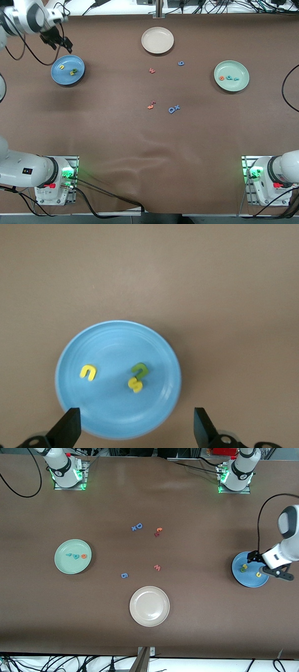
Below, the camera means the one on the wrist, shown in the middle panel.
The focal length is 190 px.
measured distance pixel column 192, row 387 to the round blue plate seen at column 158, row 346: 10.0 centimeters
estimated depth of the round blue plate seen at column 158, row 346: 31.6 centimeters
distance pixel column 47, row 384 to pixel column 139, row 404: 15.9 centimeters
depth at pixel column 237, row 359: 34.2 centimeters
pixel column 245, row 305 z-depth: 33.2 centimeters
